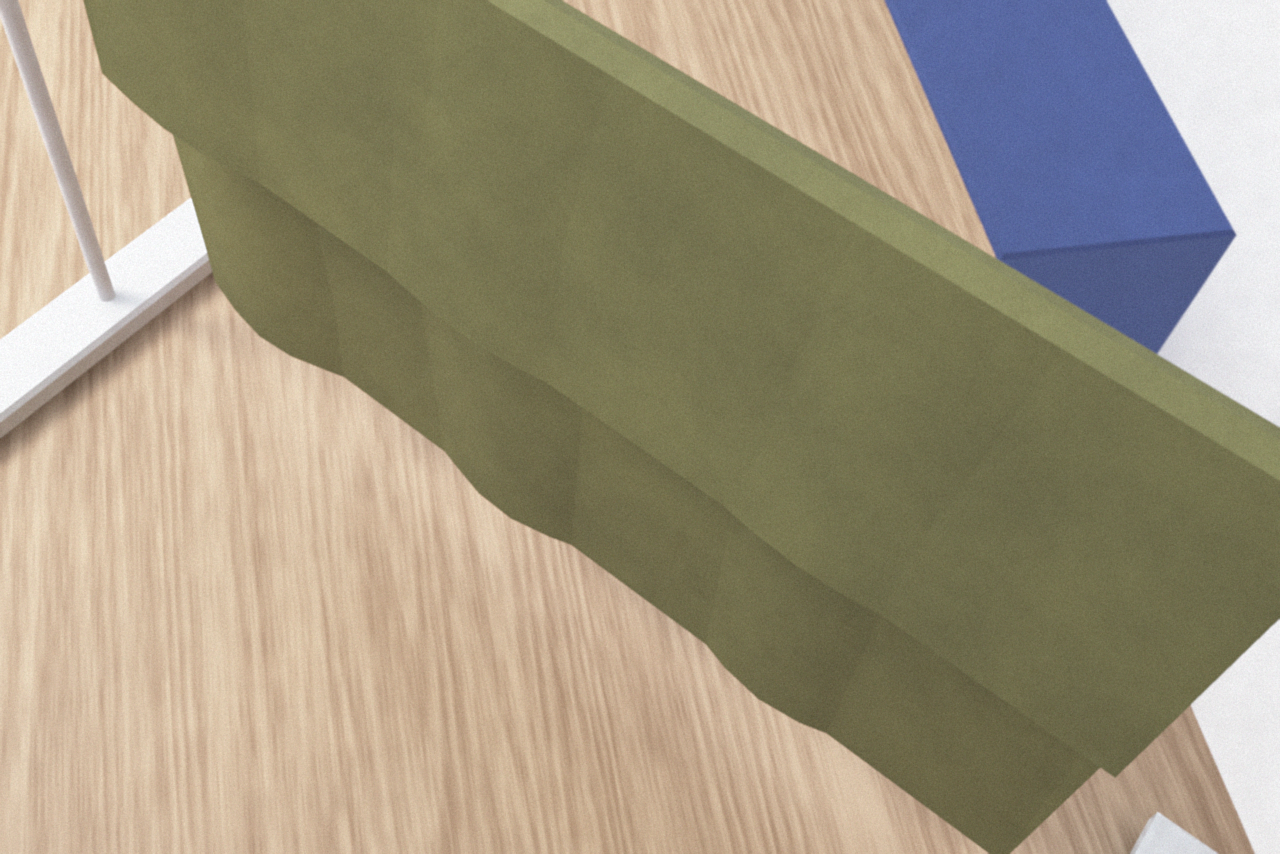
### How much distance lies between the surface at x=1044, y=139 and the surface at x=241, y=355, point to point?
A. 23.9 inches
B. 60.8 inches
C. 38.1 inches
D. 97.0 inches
C

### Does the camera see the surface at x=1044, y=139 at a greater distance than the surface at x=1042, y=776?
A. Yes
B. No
A

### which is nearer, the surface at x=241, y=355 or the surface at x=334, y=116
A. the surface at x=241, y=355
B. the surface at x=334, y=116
B

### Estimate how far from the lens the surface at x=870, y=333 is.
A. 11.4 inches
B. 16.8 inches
A

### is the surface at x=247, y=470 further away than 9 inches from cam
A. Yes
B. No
A

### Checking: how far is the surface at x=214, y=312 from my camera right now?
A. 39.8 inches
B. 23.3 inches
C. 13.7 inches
B

